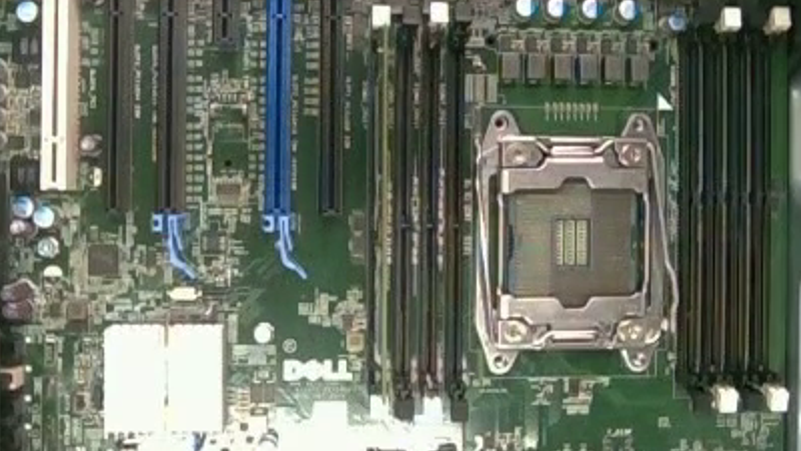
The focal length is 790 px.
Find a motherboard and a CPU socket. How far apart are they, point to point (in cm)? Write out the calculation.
Motherboard: at (385, 163), depth ≈ 31.2 cm
CPU socket: at (575, 273), depth ≈ 31.5 cm
Gap across the image ≈ 8.8 cm
Depth gap = 31.5 - 31.2 = 0.3 cm
Straight-line distance = √(gap across the image² + depth gap²) = √(8.8² + 0.3²) = 8.8 cm
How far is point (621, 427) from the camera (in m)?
0.319
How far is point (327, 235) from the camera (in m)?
0.312
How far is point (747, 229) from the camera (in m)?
0.320
